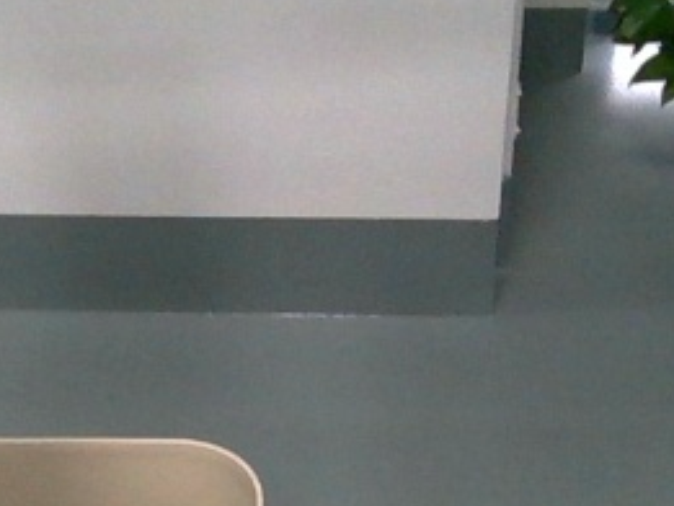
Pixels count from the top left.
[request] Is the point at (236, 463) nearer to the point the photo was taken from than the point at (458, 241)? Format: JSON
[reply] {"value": true}
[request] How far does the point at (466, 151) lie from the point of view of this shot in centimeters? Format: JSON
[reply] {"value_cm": 109.1}
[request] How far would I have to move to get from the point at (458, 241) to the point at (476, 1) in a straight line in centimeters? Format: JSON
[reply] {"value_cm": 26.2}
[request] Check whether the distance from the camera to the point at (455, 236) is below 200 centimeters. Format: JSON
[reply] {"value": true}
